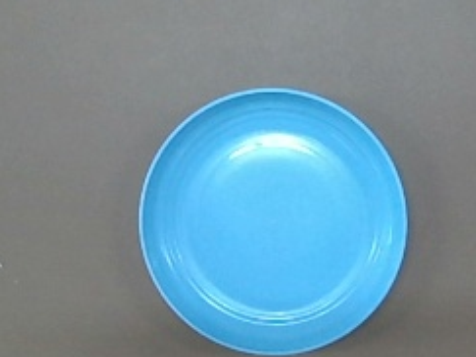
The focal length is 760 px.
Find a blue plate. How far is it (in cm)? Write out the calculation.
Pixel: (271, 206)
Endpoints: (140, 222), (406, 222)
Span in the image = 406 − 140 = 266 px
Real span ≈ 19.6 cm
Depth = focal length × real span ÷ span in the image = 760 × 19.6 ÷ 266 = 56.0 cm
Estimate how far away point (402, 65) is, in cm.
57.2
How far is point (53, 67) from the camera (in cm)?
58.2
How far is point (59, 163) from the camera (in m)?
0.587
